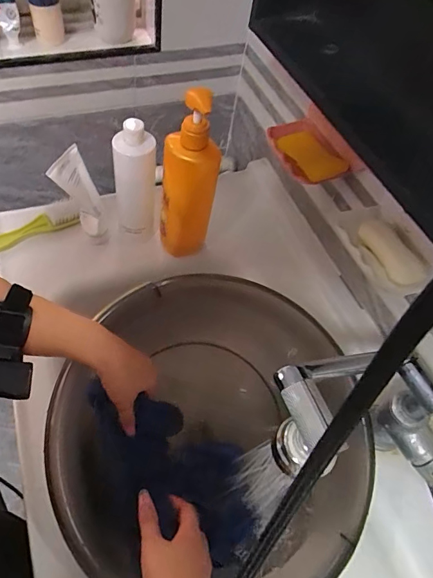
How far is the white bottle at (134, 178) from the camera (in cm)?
61.7
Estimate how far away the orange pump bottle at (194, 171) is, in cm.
56.9
